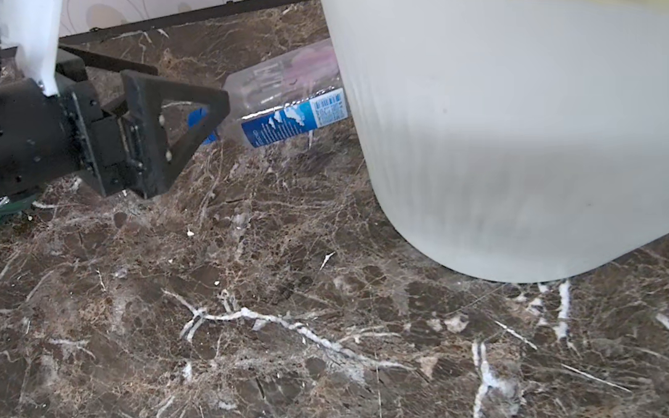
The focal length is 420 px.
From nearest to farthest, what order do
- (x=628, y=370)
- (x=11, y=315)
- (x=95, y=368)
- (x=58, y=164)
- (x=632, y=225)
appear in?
1. (x=632, y=225)
2. (x=58, y=164)
3. (x=628, y=370)
4. (x=95, y=368)
5. (x=11, y=315)

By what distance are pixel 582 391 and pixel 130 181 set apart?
0.327 meters

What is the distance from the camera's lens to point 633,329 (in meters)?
0.307

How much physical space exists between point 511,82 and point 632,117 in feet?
0.108

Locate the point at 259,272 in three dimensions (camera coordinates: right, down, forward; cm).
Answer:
(-6.8, 5.3, 35.9)

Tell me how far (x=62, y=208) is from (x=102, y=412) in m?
0.216

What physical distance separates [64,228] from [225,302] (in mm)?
213

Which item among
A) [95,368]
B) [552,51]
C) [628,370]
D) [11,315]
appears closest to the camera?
[552,51]

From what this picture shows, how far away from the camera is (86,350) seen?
354 millimetres

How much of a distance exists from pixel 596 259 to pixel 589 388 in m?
0.086

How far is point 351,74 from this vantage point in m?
0.197

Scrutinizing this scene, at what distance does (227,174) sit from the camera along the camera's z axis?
0.401 m

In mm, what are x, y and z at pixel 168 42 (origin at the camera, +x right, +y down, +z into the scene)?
(-195, -179, 479)

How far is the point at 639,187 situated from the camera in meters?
0.164

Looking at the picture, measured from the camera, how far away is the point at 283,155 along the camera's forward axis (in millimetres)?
398

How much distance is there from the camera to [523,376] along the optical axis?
30.3cm

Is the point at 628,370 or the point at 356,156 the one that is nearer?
the point at 628,370

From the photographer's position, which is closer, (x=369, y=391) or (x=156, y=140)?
(x=156, y=140)

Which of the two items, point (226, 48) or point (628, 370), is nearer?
point (628, 370)

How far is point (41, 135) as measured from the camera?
0.225 metres

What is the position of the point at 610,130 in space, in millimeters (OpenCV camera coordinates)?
(77, -20, 137)

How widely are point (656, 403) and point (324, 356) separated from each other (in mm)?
215

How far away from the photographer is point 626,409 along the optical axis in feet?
0.948
